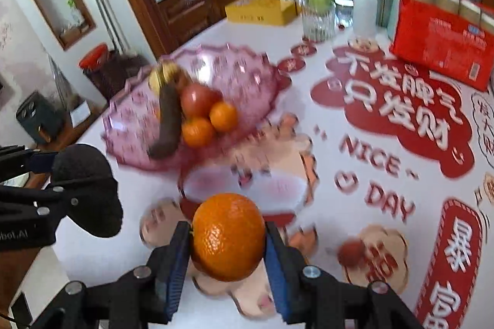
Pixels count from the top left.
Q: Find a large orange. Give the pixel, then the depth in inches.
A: (228, 236), 4.0 inches
